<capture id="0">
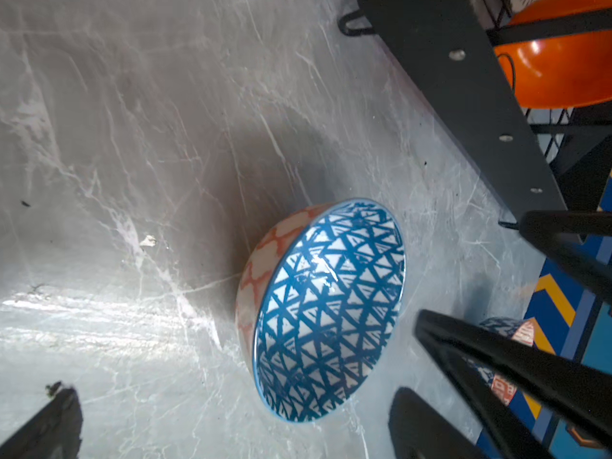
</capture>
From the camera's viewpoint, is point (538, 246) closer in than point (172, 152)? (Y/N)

N

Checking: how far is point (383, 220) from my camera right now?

Looks like 194 mm.

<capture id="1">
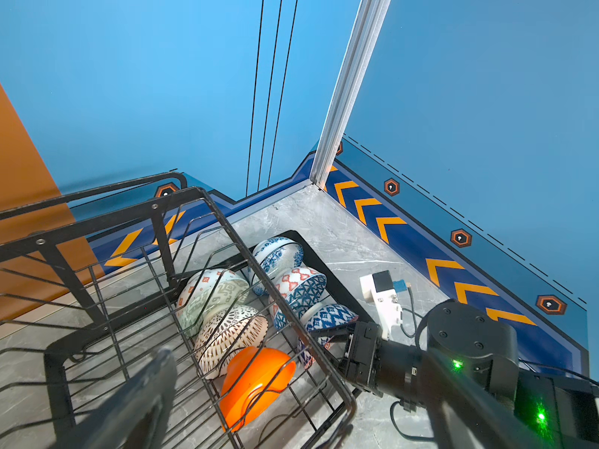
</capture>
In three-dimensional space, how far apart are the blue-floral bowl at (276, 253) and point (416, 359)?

About 263 mm apart.

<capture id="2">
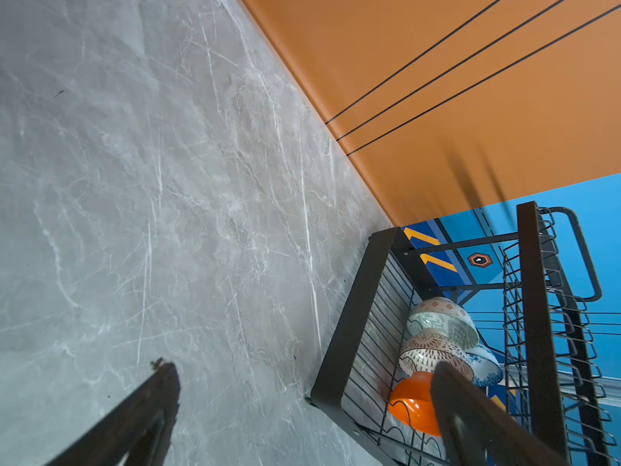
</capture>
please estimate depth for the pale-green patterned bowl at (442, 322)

Somewhere near 453 mm.

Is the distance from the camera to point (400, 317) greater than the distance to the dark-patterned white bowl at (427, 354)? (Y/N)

Y

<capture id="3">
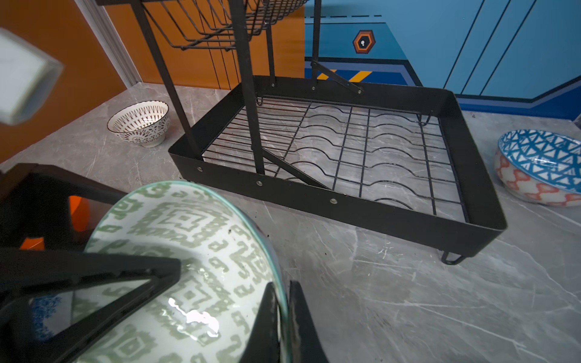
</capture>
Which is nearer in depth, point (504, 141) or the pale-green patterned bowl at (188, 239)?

The pale-green patterned bowl at (188, 239), I think.

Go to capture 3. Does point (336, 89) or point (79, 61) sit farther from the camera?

My answer is point (79, 61).

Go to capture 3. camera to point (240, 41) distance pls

It's about 159 mm away.

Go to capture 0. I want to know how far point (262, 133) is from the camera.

It's about 186 mm away.

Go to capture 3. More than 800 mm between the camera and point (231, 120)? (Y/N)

N

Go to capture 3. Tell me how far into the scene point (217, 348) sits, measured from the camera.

Approximately 125 mm.

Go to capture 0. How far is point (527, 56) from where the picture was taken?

Estimated at 313 mm.

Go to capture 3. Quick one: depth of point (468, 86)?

The depth is 445 mm.

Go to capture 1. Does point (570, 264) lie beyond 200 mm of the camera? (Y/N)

Y

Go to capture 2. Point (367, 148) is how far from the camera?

Depth: 505 mm.

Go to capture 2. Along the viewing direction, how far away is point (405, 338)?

About 507 mm from the camera.

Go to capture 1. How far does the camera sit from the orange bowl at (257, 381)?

323 mm.

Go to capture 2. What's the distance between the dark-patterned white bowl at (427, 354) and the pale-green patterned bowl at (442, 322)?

That's roughly 61 mm.

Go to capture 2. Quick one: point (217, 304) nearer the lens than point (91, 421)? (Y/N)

N

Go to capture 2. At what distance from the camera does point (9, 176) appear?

197 mm, roughly.

